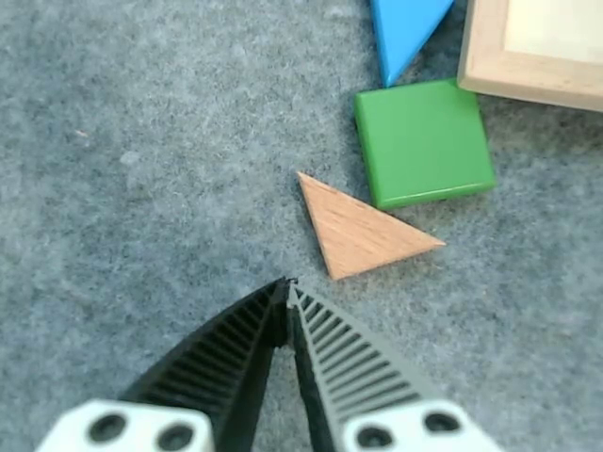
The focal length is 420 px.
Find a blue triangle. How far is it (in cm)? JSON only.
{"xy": [400, 28], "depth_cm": 12.9}
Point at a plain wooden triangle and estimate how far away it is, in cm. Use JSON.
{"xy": [358, 232], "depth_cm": 12.6}
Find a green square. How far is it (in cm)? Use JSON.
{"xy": [425, 141], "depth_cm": 12.6}
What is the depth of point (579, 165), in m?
0.132
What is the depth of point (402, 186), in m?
0.125
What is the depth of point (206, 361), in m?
0.092
